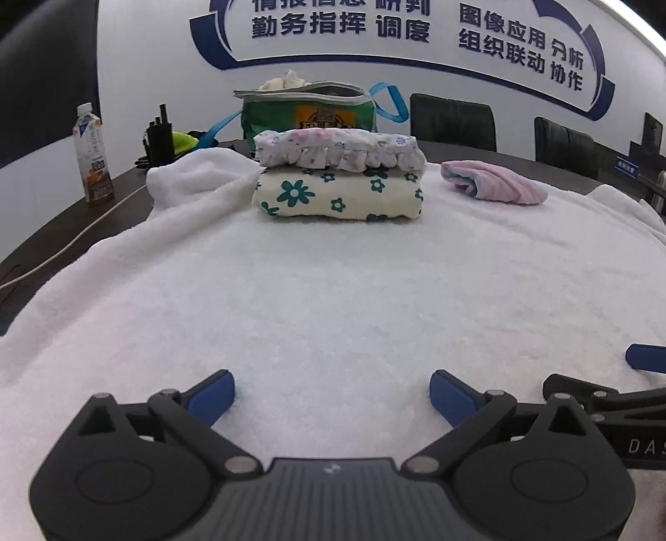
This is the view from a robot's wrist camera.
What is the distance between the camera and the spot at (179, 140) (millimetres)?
625mm
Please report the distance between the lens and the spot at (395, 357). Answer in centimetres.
16.6cm
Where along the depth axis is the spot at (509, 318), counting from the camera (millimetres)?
191mm
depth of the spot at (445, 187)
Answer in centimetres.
40.8cm
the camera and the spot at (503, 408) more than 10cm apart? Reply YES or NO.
NO
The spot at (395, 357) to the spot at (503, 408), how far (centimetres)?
9.0cm
